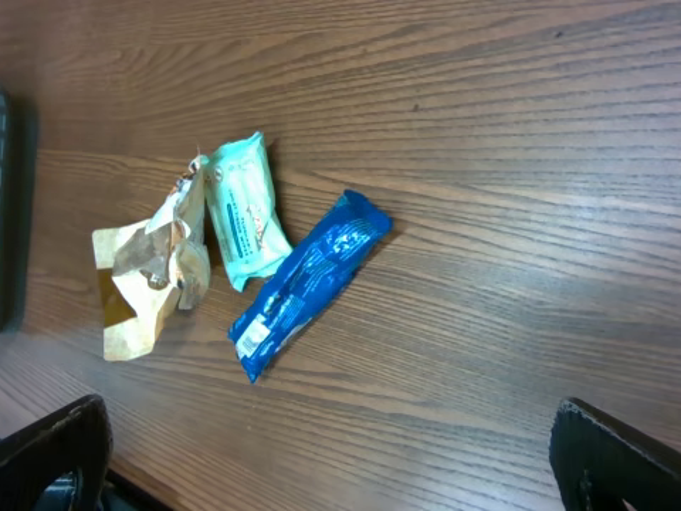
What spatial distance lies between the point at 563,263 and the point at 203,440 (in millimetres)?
375

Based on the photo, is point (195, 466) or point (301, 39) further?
point (195, 466)

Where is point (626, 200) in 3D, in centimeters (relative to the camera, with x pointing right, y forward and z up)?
(17.9, 29.1, 3.4)

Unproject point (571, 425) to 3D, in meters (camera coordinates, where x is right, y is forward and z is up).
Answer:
(0.044, 0.089, -0.033)

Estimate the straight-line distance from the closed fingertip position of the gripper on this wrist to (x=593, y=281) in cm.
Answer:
26.3

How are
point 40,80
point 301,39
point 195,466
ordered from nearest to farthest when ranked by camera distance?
point 301,39
point 195,466
point 40,80

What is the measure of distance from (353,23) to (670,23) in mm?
222

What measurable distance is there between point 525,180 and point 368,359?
181 mm

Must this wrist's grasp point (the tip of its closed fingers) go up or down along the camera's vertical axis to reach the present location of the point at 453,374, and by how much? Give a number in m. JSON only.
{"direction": "down", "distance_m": 0.053}

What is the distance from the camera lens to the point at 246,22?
0.440 metres

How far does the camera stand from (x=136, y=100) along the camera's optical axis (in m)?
0.517

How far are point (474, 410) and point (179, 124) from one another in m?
0.397

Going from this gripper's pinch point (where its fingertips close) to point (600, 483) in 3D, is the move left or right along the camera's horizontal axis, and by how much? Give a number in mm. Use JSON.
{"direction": "right", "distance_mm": 48}

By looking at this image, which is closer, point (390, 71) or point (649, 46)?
point (649, 46)

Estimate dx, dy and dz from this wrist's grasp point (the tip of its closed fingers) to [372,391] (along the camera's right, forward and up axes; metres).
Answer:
(0.028, 0.278, -0.075)

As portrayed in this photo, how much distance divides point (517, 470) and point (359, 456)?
0.401 feet

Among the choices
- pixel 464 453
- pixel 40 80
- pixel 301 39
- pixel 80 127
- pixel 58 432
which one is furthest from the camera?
pixel 40 80

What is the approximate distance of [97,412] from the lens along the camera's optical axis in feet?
0.294

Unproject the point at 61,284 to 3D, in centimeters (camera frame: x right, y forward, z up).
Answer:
(-36.4, 58.7, -3.8)

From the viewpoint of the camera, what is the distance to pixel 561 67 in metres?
0.309

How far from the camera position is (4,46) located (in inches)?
26.22

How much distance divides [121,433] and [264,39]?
18.23 inches

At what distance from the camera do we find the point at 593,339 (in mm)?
298

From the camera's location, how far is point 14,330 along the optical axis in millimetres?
644

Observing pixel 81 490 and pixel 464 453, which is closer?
pixel 81 490

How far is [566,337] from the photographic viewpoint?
1.004 ft

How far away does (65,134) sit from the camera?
58.6 cm
